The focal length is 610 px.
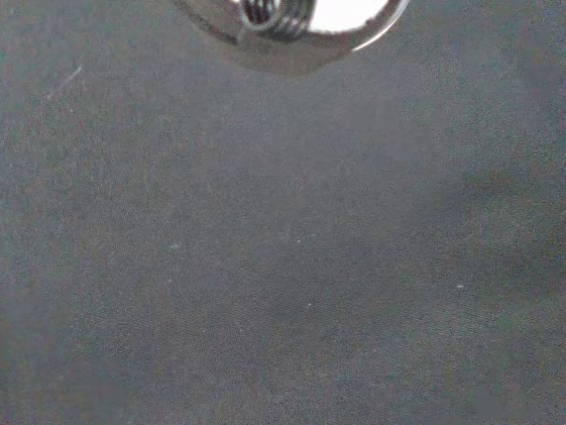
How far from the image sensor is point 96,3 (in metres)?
0.27

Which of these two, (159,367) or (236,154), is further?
(236,154)

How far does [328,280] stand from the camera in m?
0.22

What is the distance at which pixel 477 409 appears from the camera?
205mm

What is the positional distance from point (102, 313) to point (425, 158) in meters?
0.13

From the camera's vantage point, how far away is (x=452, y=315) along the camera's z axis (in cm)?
21.6

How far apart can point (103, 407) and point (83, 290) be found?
0.04 m

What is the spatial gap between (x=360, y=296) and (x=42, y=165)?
0.13 meters

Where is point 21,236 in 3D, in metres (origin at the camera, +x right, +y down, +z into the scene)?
(-0.098, 0.009, 0.232)

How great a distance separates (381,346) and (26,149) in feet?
0.52

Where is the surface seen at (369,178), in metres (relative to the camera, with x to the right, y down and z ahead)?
(0.033, -0.013, 0.237)

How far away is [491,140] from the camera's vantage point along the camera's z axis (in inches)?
9.51

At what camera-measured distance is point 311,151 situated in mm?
242

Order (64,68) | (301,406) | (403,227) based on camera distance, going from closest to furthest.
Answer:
(301,406) < (403,227) < (64,68)

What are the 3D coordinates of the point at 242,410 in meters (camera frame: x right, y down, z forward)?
(-0.013, 0.066, 0.207)

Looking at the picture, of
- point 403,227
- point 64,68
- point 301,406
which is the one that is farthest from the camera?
point 64,68

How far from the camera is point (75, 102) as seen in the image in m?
0.25

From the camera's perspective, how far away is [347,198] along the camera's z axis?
0.23 m

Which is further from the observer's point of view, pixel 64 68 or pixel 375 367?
pixel 64 68

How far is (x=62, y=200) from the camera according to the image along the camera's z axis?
237 millimetres

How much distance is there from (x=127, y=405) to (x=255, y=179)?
0.09 m

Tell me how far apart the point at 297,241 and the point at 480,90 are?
0.321 feet

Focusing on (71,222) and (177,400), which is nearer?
(177,400)
